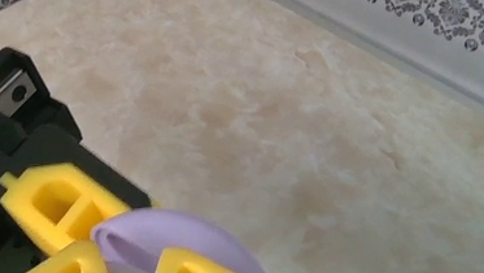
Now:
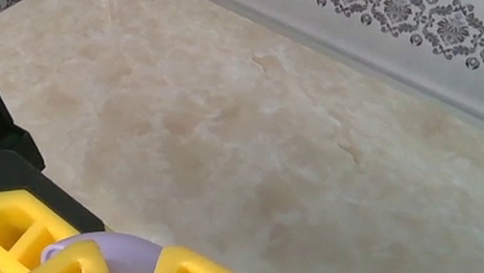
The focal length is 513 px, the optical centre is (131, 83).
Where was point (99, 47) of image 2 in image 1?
[138, 32]
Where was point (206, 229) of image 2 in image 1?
[239, 226]
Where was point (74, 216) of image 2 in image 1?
moved
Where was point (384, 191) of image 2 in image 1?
[426, 201]
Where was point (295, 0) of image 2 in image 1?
out of view
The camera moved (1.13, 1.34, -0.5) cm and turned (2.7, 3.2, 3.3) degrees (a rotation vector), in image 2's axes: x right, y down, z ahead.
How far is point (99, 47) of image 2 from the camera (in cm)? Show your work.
Same point in image 1: (138, 32)
Lens distortion: small
With the camera's turn undone = (138, 32) rotated by (-2.7, -3.2, -3.3) degrees = (107, 57)
Parallax in y = 57 - 47 = 10 px
Pixels from centre = 57 - 83 = -26 px
Depth = (focal length × move down - pixels from centre × move ahead) / parallax = (513 × 1.34 - (-26) × (-0.5)) / 10 = (687.42 - 13) / 10 = 674.42 / 10 = 67.4 cm
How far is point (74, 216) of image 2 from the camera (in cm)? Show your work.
Same point in image 1: it moved, so can't triangulate
Estimated depth ≈ 13.2 cm
